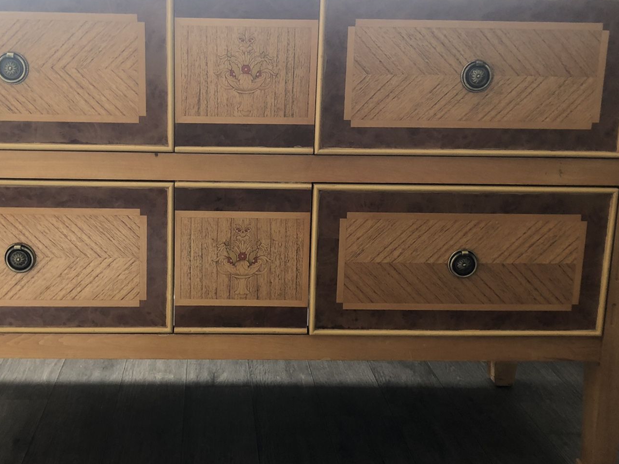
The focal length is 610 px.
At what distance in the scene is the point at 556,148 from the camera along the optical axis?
1.04 metres

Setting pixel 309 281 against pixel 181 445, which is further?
pixel 181 445

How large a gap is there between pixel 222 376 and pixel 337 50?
3.01ft

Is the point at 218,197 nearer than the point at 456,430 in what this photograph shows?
Yes

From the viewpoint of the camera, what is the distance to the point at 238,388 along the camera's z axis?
150 centimetres

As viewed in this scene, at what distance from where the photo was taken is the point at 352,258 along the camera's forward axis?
40.9 inches

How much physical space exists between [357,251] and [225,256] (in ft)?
0.72

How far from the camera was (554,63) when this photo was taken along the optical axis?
1003mm

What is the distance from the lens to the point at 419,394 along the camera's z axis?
1.54m

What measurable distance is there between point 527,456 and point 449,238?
1.81ft

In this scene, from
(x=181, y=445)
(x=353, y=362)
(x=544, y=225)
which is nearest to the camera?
(x=544, y=225)

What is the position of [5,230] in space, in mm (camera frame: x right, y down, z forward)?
(-494, -1, 955)

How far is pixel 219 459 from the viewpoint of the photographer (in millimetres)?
1228

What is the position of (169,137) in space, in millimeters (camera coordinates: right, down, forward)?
(-221, -149, 946)

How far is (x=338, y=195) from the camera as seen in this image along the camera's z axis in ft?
3.31

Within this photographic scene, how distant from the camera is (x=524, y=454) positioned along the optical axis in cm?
133

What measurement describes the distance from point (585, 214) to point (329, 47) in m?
0.52

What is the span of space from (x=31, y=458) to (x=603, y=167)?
117cm

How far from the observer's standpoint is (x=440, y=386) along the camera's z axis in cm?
158

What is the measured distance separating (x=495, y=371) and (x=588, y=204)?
65 cm

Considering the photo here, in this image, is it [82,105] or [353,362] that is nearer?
[82,105]

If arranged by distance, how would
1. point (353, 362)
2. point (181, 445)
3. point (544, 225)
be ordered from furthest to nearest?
point (353, 362) → point (181, 445) → point (544, 225)

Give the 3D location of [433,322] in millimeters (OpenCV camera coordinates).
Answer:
(212, 155, 1095)
